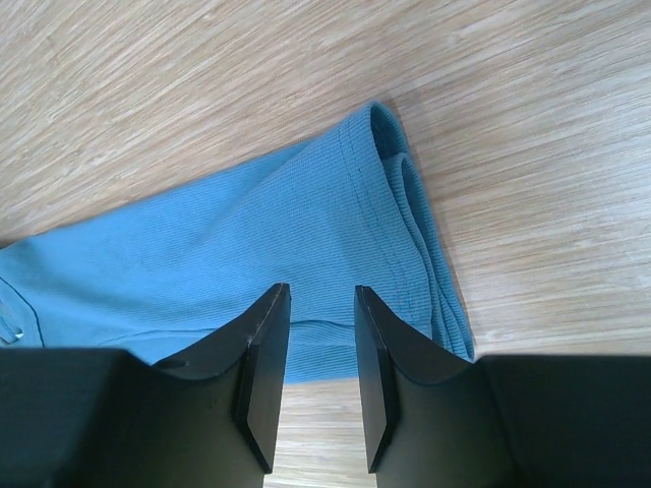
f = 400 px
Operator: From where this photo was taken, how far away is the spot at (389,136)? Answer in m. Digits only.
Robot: 0.178
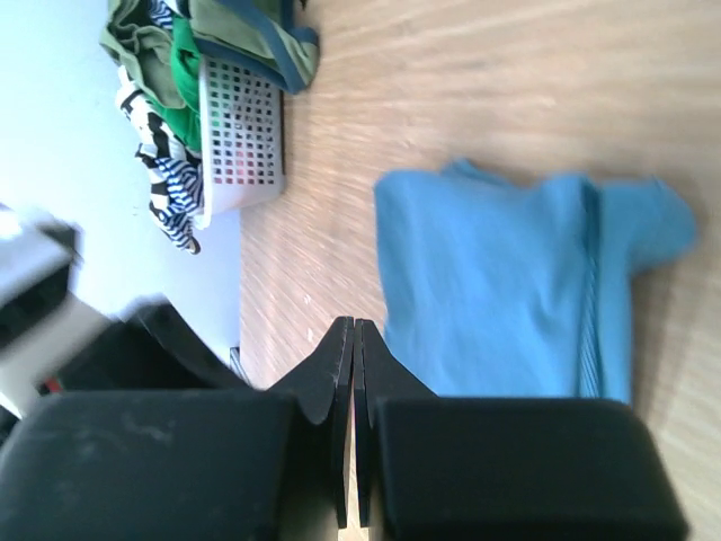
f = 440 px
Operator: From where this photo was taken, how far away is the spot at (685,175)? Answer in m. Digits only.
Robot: 0.168
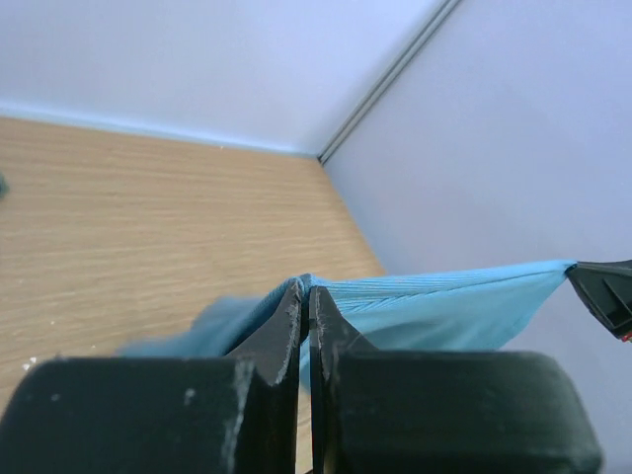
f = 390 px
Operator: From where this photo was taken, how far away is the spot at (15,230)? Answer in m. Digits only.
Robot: 0.539
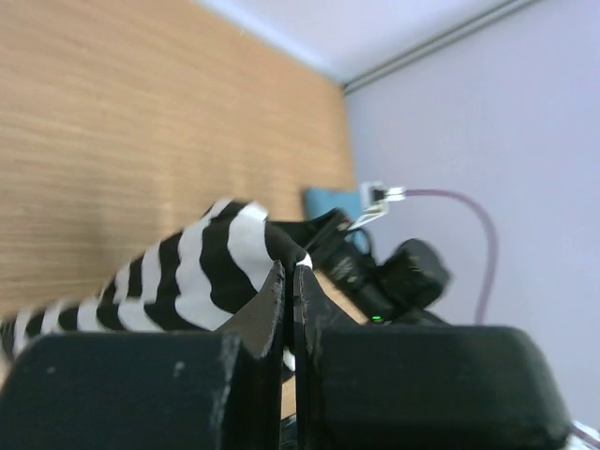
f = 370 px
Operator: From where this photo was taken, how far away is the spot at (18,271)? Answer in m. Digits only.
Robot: 0.365
